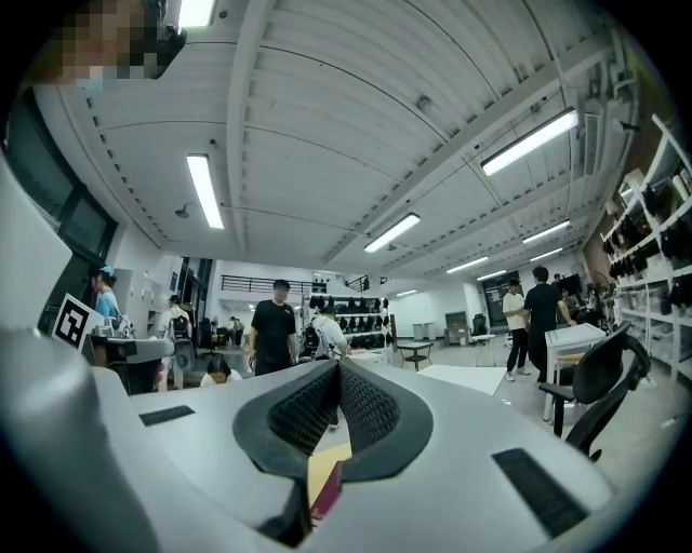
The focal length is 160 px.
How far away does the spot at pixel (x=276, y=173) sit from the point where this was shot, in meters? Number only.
1.636
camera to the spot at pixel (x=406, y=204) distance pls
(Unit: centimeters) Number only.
225.4
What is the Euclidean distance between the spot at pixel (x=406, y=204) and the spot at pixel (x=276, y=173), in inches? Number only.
72.2
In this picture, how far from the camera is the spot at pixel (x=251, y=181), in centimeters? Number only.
169.0
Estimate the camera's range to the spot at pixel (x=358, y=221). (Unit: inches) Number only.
105.8
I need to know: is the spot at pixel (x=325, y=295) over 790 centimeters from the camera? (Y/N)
N
